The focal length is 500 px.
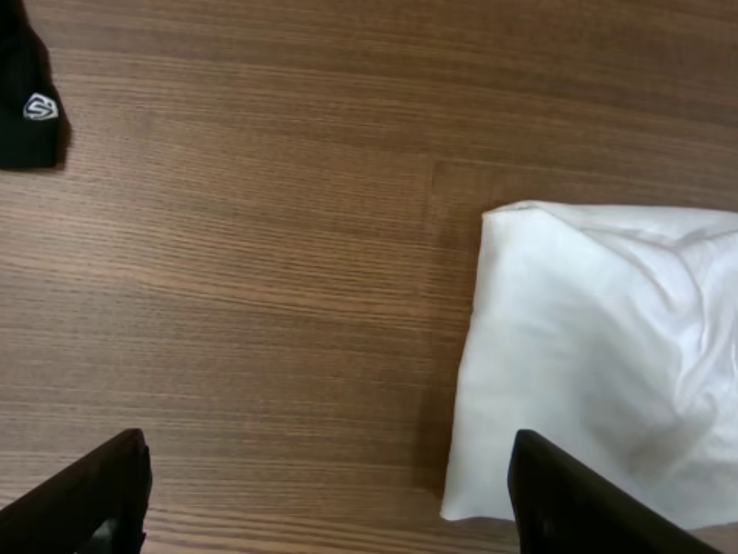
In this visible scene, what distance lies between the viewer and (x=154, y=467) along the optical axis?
274 millimetres

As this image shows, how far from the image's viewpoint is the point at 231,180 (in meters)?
0.280

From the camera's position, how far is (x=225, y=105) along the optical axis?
0.279 metres

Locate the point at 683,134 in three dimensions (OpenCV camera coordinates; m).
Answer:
(0.198, -0.090, 0.326)

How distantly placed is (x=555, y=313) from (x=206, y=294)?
198 millimetres

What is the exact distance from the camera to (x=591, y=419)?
0.290 meters

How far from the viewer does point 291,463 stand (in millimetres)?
287

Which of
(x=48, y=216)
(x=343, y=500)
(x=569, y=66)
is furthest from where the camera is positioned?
(x=569, y=66)

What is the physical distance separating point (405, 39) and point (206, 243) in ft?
0.548

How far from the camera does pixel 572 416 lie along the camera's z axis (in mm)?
288

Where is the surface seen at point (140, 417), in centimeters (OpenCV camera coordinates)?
(-12.9, 8.0, 27.2)

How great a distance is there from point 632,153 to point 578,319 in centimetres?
11.4

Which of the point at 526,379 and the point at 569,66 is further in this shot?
the point at 569,66

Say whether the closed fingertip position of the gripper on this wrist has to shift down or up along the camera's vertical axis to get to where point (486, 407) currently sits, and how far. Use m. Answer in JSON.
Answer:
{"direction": "down", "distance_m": 0.038}

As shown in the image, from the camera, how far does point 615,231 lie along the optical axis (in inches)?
12.16

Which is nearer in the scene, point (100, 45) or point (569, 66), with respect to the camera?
point (100, 45)

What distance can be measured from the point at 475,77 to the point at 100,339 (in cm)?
26.6

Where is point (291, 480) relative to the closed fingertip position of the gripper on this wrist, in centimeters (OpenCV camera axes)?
(-3.8, 8.5, 19.2)

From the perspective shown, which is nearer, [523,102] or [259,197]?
[259,197]

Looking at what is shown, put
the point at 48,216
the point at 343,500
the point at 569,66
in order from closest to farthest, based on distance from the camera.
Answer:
the point at 48,216, the point at 343,500, the point at 569,66

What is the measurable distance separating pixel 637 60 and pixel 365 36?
17.2 cm

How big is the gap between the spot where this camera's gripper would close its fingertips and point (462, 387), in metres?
0.197

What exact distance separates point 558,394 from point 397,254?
120mm

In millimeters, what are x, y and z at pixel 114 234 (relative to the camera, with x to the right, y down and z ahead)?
(-142, -24, 269)

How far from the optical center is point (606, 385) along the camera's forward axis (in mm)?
292

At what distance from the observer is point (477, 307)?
28.6 cm

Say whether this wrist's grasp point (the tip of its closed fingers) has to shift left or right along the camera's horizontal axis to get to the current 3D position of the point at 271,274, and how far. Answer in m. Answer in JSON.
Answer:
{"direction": "left", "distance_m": 0.049}
